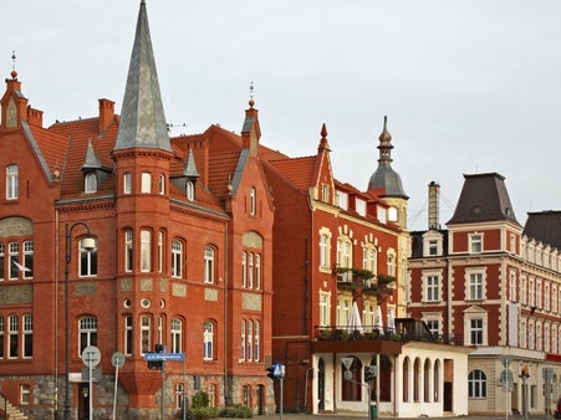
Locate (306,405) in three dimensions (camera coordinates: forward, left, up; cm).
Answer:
(6746, -139, -1055)

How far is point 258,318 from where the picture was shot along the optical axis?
66112 mm

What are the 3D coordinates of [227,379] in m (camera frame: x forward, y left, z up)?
(63.02, 2.71, -8.58)

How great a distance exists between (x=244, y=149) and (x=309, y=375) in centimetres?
1286

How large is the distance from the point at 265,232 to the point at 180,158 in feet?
20.3

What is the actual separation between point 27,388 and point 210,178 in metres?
14.8

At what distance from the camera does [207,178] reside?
65.6 m

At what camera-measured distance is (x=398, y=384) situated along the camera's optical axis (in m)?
70.0

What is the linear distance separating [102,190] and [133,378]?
360 inches

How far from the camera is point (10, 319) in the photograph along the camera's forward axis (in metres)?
60.4

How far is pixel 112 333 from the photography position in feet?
188

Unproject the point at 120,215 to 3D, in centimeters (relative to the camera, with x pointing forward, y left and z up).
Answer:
(5726, 742, -26)

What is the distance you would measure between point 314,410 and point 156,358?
22.0 meters

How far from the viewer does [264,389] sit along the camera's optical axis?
2603 inches

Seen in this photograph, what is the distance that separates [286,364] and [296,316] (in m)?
2.71

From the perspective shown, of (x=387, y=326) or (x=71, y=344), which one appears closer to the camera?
(x=71, y=344)

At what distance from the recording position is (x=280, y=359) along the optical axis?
68817 mm

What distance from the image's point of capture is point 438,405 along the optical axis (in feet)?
252

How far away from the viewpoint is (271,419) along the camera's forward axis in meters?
59.7

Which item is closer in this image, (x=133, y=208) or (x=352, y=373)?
(x=133, y=208)
